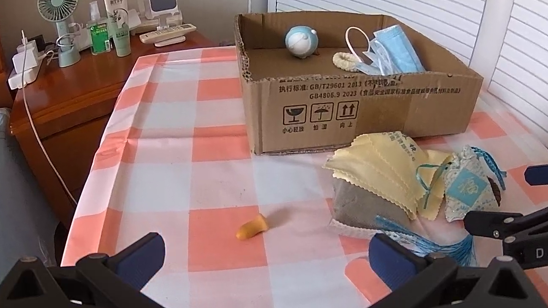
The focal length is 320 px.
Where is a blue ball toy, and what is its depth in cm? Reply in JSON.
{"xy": [301, 41], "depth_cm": 40.4}
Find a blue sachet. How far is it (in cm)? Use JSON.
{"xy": [468, 190], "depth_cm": 21.9}
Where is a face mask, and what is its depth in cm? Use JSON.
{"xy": [395, 55], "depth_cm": 33.1}
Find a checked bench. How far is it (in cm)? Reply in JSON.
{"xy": [169, 148], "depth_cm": 29.0}
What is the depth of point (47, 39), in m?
0.690
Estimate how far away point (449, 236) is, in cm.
21.6
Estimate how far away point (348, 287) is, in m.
0.189
